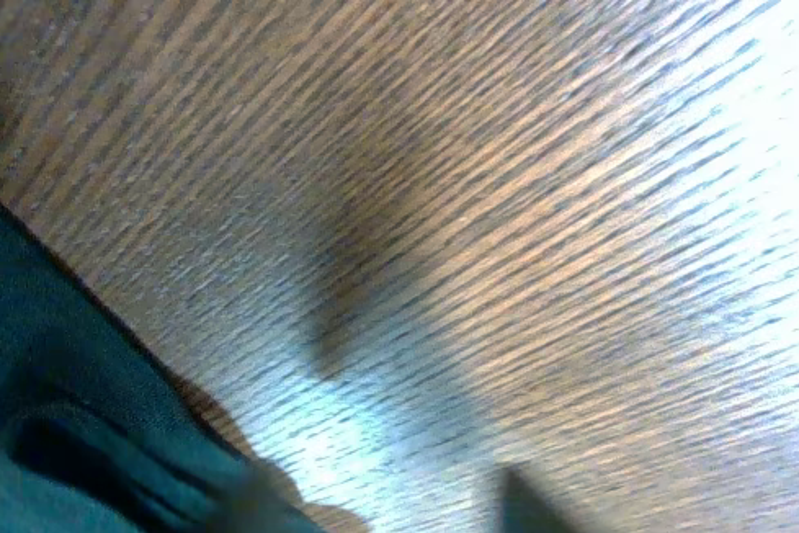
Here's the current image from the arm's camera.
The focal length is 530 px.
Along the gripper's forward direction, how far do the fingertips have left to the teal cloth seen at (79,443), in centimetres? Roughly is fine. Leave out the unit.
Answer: 2
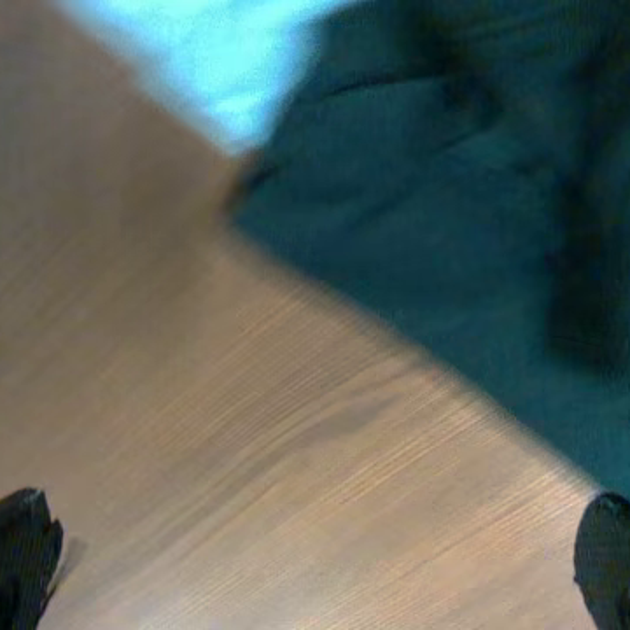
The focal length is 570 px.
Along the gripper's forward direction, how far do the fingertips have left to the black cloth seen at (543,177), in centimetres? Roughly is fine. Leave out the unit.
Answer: 16
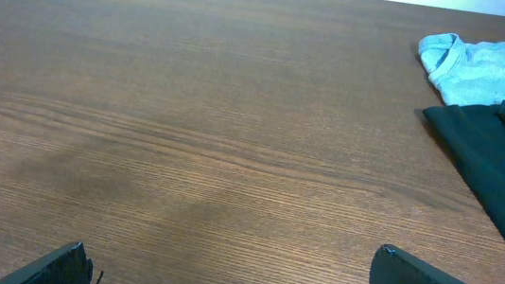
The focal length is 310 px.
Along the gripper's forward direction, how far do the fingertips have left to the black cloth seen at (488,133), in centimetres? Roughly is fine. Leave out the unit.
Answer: 21
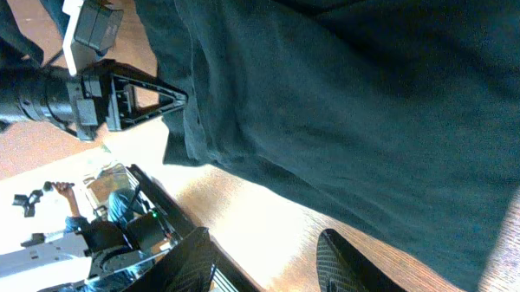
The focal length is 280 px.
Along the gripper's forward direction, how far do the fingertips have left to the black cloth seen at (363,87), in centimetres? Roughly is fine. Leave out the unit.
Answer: 8
